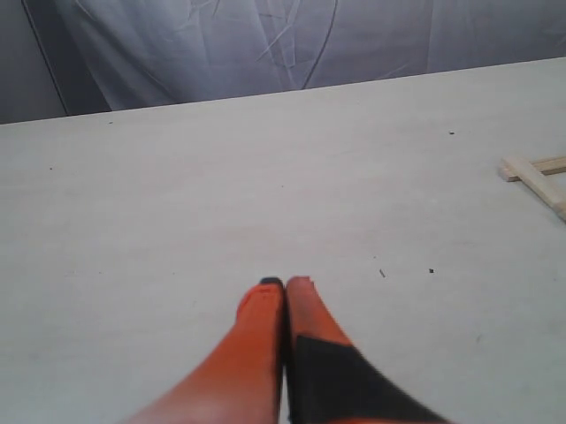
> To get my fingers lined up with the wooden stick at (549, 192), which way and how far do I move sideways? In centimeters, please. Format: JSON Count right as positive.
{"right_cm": 24.9}
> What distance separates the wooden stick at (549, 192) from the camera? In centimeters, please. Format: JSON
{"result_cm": 41.3}
